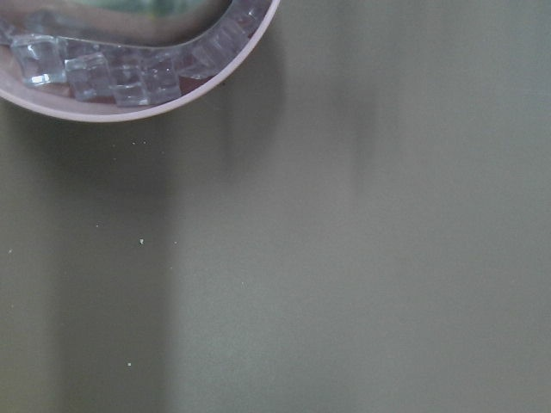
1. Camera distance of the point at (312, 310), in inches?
12.6 inches.
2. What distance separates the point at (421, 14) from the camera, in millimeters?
302 millimeters, roughly.
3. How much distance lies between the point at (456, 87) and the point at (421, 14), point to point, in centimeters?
Approximately 6.2 centimeters.
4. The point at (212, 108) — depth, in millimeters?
Its depth is about 300 millimeters.
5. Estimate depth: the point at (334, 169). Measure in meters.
The point at (334, 169) sits about 0.309 meters away.
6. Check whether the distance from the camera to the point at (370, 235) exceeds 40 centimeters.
no
